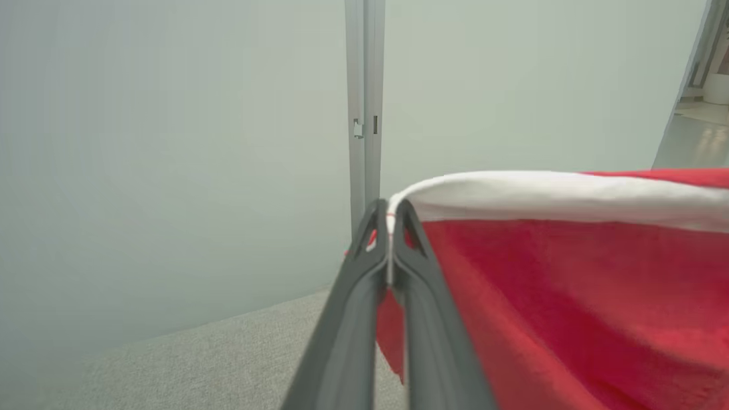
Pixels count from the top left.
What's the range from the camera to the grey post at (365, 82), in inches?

22.3 in

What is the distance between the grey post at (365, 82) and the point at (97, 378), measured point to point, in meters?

0.519 m

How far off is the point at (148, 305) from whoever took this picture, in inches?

23.0 in

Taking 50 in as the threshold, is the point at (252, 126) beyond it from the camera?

No

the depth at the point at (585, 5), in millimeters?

649 mm

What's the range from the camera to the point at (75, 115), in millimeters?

434 mm

